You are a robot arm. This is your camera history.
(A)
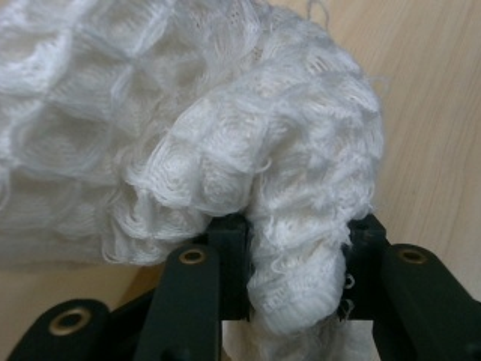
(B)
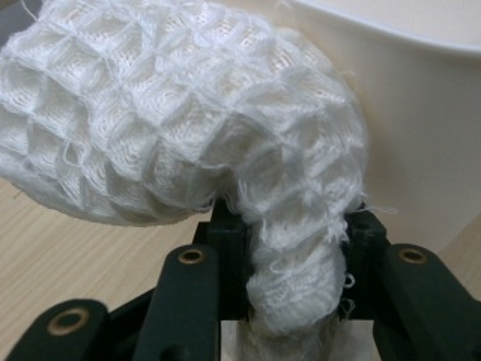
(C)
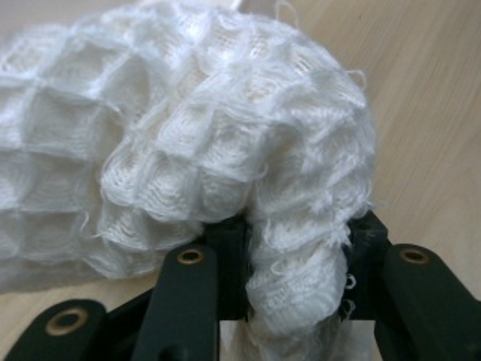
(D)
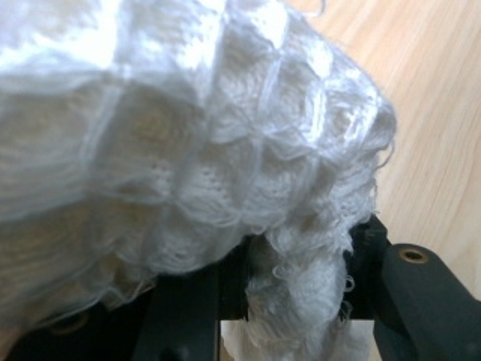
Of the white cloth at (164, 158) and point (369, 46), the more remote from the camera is point (369, 46).
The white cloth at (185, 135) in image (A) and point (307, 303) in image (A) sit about 0.047 meters from each other.
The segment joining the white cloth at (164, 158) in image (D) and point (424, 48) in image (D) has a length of 0.272 meters.
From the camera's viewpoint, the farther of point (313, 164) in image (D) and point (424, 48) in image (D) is point (424, 48) in image (D).
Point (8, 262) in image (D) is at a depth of 0.047 meters.
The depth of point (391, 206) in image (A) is 0.164 meters.
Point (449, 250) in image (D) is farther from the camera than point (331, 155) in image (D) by 0.103 meters.
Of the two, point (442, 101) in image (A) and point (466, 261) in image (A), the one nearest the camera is point (466, 261) in image (A).
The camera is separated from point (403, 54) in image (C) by 0.217 meters.
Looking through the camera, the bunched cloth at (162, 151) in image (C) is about 0.075 meters away.
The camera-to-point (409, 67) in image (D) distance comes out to 0.244 meters.
